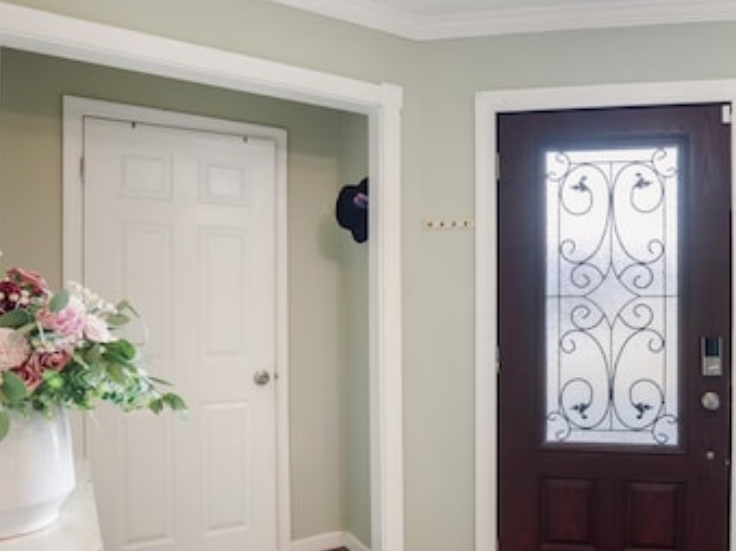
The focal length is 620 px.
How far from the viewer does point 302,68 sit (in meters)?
2.66

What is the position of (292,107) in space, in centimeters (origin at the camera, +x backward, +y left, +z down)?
(-347, 36, -87)

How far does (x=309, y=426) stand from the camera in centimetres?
342

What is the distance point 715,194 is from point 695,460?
3.65 ft

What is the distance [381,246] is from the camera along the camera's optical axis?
275 centimetres

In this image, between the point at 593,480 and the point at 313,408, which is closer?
the point at 593,480

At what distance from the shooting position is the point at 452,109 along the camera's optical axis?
110 inches

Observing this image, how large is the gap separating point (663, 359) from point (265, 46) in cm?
203

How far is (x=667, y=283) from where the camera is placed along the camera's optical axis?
2.41 meters

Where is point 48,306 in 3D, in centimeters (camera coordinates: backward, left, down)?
(-123, 55, 6)

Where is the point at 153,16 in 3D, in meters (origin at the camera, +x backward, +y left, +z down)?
(-2.44, 0.72, -0.90)

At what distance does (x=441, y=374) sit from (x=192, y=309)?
1.27m

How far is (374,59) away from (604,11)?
3.27ft

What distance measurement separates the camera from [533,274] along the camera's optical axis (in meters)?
2.61

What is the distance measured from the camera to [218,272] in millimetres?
3274

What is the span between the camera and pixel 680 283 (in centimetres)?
239

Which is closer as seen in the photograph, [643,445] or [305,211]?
[643,445]

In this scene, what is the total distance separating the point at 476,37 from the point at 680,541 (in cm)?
235

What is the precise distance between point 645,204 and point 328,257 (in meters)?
1.72

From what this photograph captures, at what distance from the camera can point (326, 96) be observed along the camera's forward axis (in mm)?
2697

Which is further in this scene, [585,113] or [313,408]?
[313,408]
